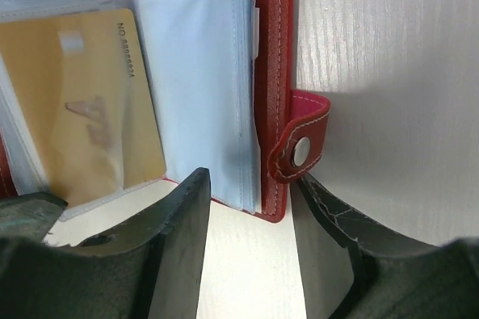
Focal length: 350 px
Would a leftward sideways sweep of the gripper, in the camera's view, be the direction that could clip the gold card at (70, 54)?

yes

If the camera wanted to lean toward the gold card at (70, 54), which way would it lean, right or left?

left

